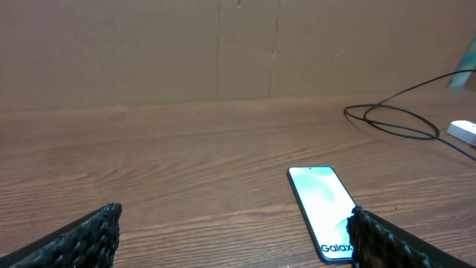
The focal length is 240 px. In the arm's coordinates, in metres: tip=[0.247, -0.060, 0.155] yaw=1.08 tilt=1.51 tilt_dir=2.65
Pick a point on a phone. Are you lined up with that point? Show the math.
Phone: pixel (326, 202)
Where the gripper would land if lowered vertically: below the image
Error right in the image ~ 0.130 m
Error up in the image ~ 0.173 m
Image right, in the arm's axes = (cos(yaw), sin(yaw)) = (cos(1.08), sin(1.08)) = (0.471, 0.882)
Image up, in the arm's axes = (-sin(yaw), cos(yaw)) = (-0.882, 0.471)
Move = error right * image right + error up * image up = 0.130 * (0.471, 0.882) + 0.173 * (-0.882, 0.471) = (-0.091, 0.196) m
New position = tip + move = (0.247, -0.060) + (-0.091, 0.196) = (0.156, 0.136) m
Distance to move = sqrt((-0.091)**2 + 0.196**2) = 0.216 m
Lined up (within 0.02 m)? 0.216 >= 0.02, so no
